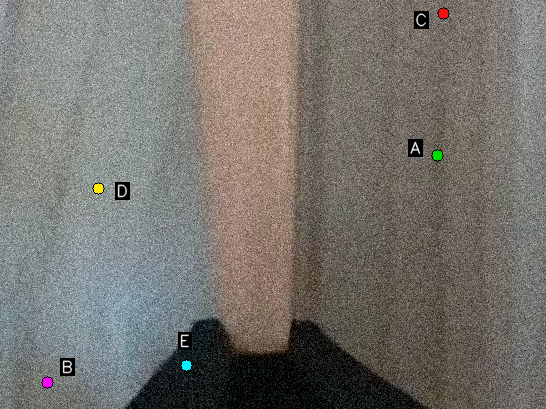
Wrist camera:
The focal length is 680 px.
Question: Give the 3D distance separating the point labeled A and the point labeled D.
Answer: 1.9 inches

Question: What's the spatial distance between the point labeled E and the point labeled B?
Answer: 0.9 inches

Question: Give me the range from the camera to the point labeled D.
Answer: 3.8 inches

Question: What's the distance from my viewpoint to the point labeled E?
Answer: 3.5 inches

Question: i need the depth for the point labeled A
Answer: 3.9 inches

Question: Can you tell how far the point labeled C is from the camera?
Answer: 3.9 inches

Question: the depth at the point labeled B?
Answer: 3.7 inches

